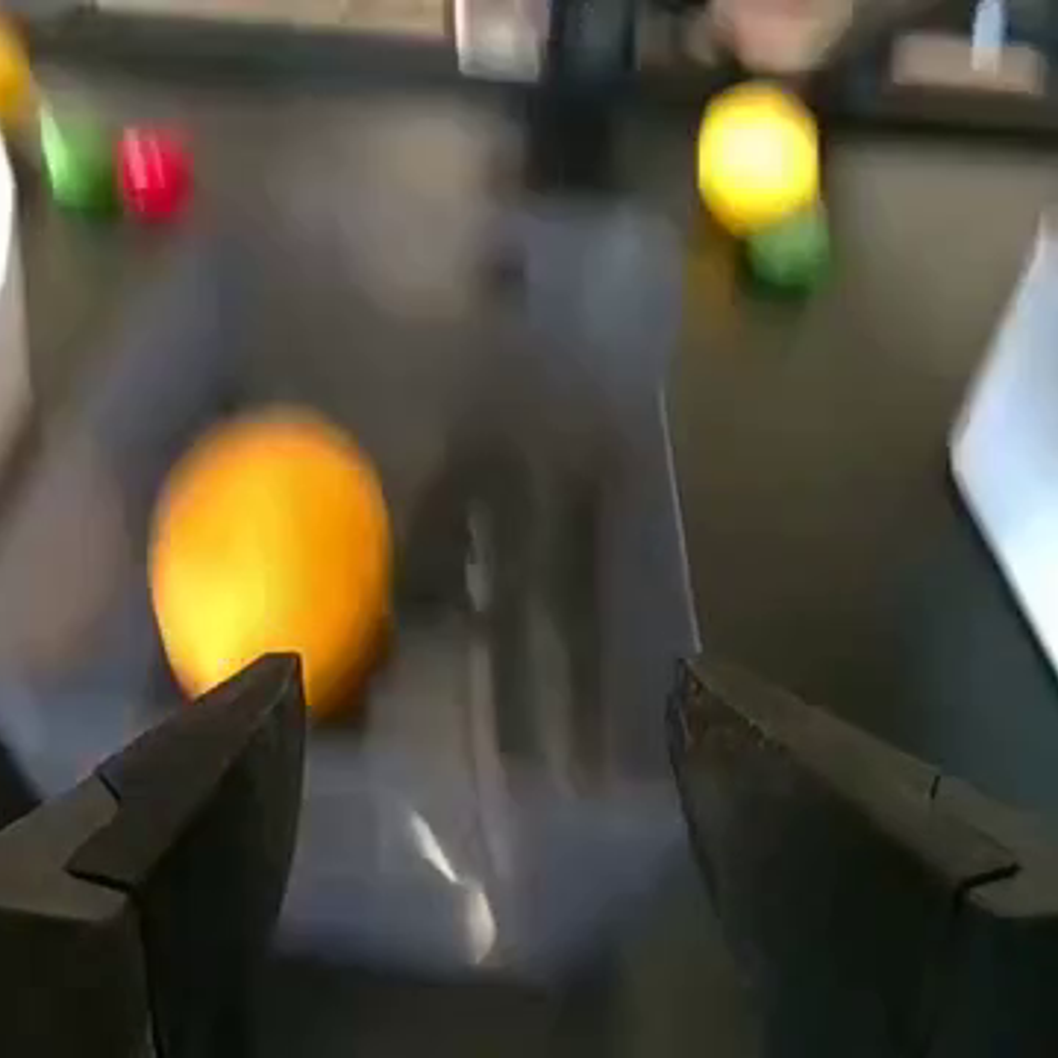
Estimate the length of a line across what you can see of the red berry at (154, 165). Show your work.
Physical size ≈ 4.2 cm
Edges: (154, 130), (154, 221)
Apparent size = 221 − 130 = 91 px
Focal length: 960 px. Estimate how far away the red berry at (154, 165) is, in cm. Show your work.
Distance from the camera = focal length × physical size / apparent size = 960 × 4.2 / 91 = 44.3 cm
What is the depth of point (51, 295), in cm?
37.7
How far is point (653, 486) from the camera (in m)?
0.319
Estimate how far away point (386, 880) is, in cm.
20.8
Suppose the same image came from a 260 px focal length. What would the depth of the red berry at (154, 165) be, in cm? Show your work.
Distance from the camera = focal length × physical size / apparent size = 260 × 4.2 / 91 = 12.0 cm
